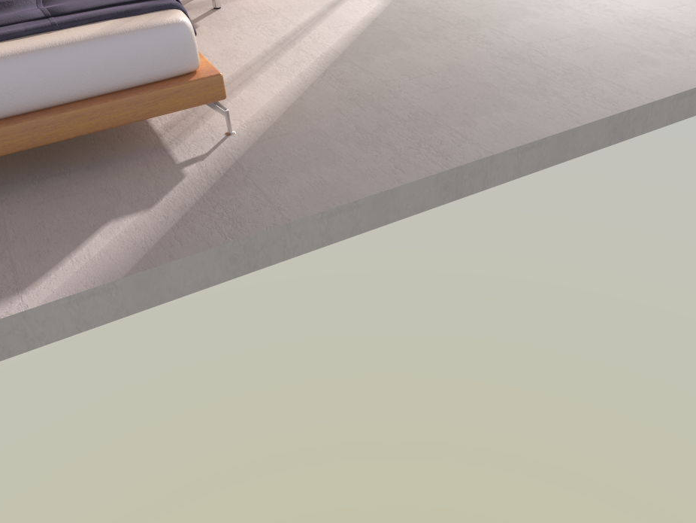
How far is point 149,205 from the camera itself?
2.80 m

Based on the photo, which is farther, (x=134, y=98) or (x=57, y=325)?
(x=134, y=98)

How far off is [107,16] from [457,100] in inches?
67.5

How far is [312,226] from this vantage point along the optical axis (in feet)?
8.90

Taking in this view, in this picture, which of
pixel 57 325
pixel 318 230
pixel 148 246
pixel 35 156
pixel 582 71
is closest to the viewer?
pixel 57 325

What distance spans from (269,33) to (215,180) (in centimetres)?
186

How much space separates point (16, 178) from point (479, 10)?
10.3 ft

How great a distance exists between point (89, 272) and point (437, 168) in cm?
149

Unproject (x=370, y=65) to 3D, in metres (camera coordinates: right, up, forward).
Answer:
(0.13, 1.13, 3.87)

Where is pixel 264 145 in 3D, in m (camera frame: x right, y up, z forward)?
(-0.40, 0.55, 3.17)

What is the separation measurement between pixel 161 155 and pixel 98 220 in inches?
21.5

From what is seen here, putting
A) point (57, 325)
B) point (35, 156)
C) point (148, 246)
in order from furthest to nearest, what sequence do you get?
point (35, 156)
point (148, 246)
point (57, 325)

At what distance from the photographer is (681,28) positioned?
4093mm

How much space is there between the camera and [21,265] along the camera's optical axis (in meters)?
2.52

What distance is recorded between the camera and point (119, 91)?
2986mm

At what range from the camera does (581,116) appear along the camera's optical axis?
3238mm

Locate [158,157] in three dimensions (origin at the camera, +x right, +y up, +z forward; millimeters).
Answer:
(-883, 485, 3127)

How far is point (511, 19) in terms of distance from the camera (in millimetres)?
4365

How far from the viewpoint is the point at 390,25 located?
4.40 meters

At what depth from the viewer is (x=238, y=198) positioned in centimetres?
281

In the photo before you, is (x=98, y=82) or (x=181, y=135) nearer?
(x=98, y=82)

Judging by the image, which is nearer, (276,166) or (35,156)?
(276,166)

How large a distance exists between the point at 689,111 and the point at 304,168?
82.6 inches
